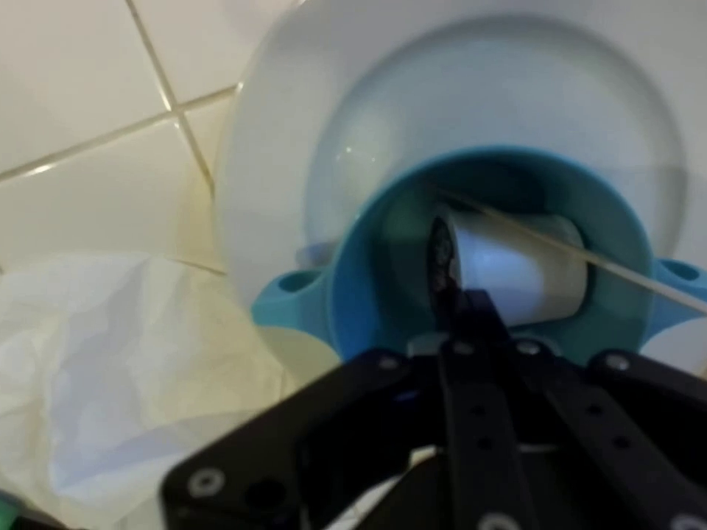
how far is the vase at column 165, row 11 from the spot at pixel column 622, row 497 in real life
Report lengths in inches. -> I can't find the vase in this picture.
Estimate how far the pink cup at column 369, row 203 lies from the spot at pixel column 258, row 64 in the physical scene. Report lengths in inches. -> There isn't a pink cup in this view.
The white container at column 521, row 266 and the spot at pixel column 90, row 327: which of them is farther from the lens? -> The spot at pixel column 90, row 327.
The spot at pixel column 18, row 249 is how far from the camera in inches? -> 9.8 in.
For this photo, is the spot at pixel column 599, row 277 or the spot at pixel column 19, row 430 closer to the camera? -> The spot at pixel column 599, row 277.
